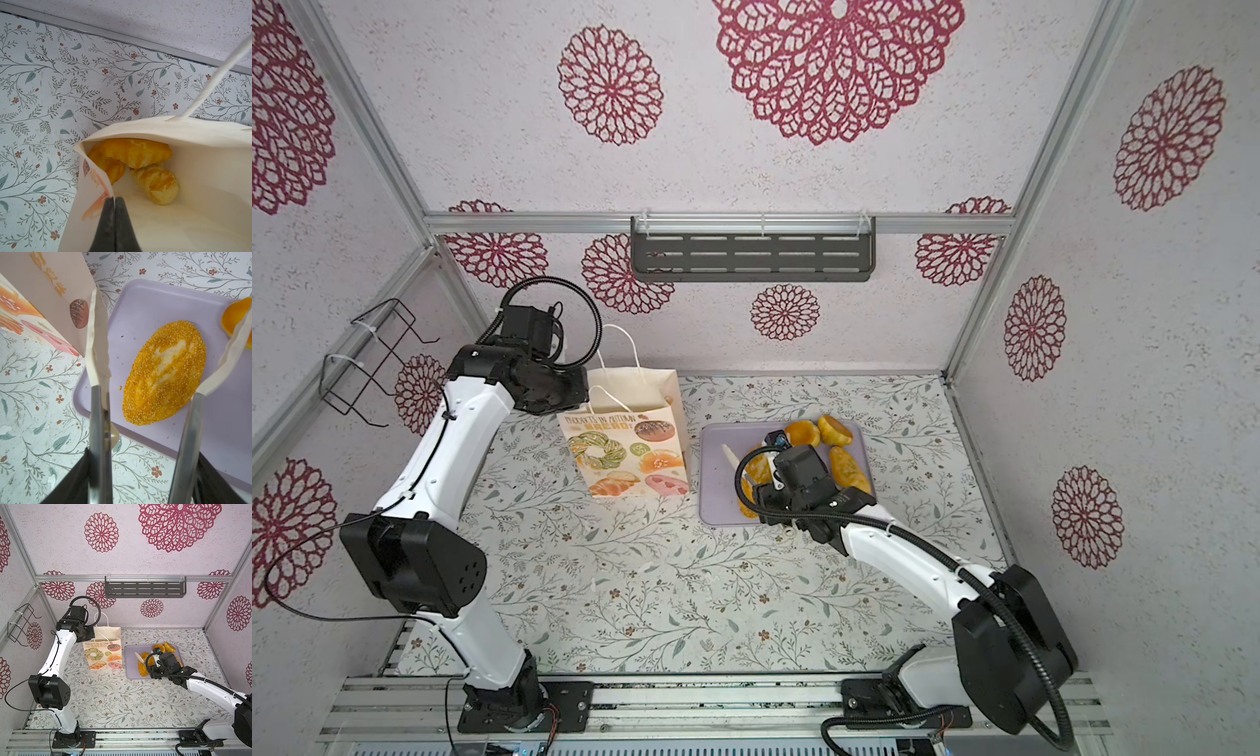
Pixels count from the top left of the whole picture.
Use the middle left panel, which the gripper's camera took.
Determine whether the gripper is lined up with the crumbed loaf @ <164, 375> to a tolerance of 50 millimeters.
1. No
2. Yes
2
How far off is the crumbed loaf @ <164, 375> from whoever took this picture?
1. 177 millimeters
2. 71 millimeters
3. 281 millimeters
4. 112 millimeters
1
